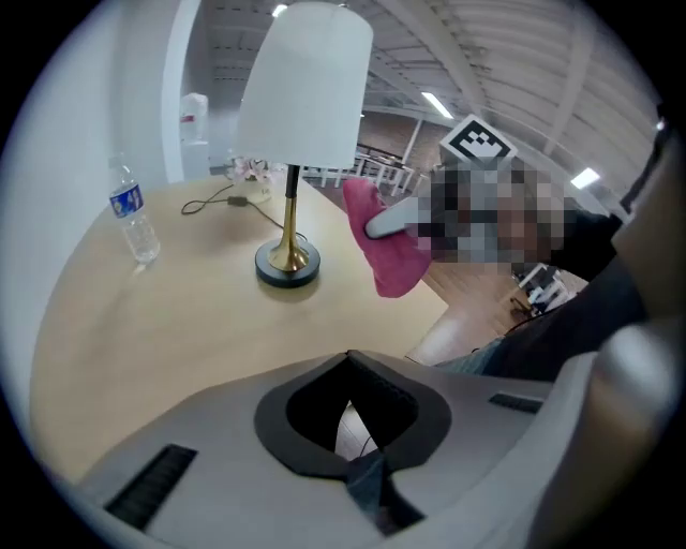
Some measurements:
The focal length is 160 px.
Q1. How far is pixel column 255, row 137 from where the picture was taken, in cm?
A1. 11.9 cm

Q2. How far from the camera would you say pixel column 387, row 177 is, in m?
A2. 4.254 m

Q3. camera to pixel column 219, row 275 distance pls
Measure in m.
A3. 0.255 m

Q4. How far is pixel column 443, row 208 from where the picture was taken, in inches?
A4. 5.7 in

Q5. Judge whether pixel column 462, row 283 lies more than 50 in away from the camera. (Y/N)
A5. Y

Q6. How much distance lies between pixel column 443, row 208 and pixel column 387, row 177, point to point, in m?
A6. 5.030 m

